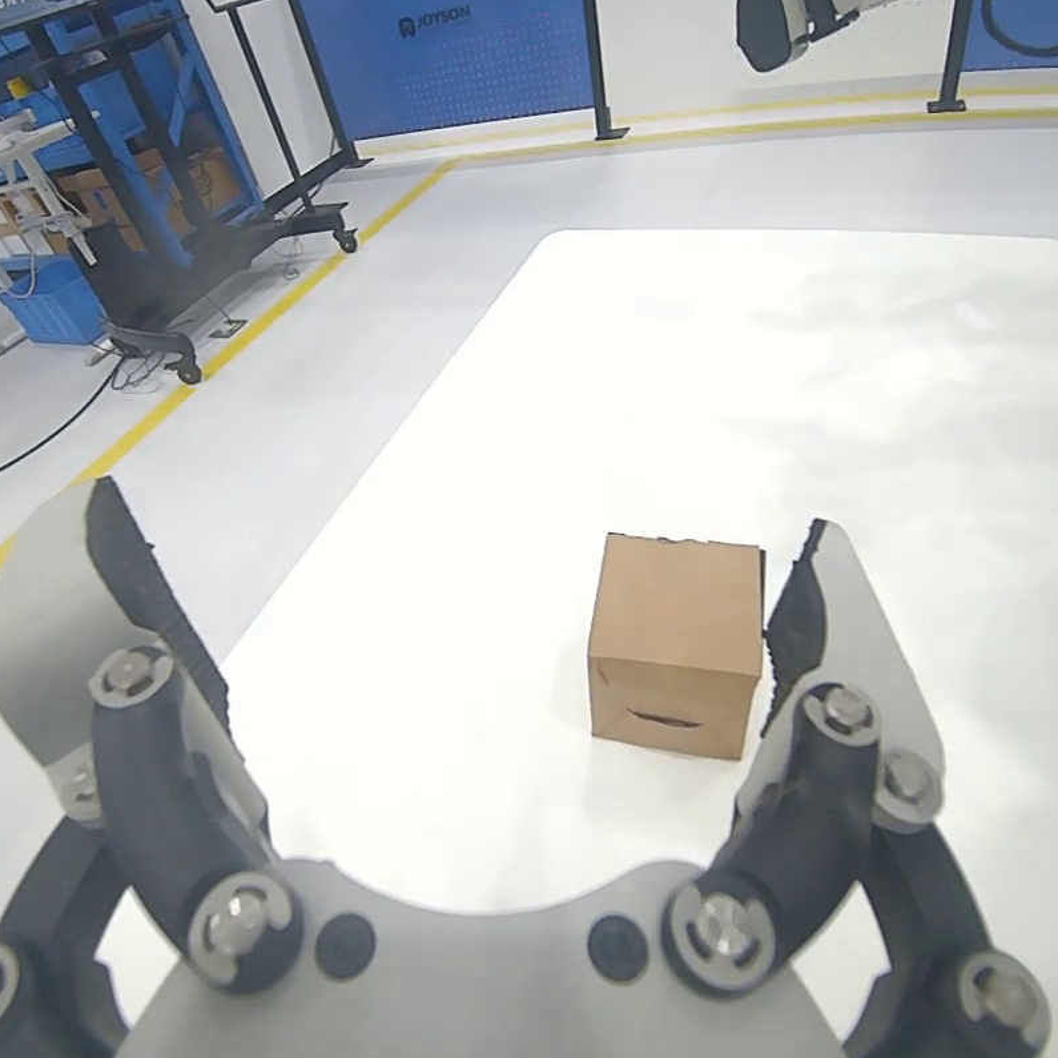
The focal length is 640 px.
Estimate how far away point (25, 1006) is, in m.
0.060
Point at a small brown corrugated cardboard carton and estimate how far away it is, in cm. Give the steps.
Position in the image: (679, 611)
Endpoints: (665, 748), (688, 540)
Size in pixels = √((688 - 665)² + (748 - 540)²) = 209 px
Physical size ≈ 11.1 cm
Depth = focal length × physical size / size in pixels = 640 × 11.1 / 209 = 34.0 cm
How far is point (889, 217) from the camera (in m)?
1.941
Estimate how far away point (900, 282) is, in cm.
62.9
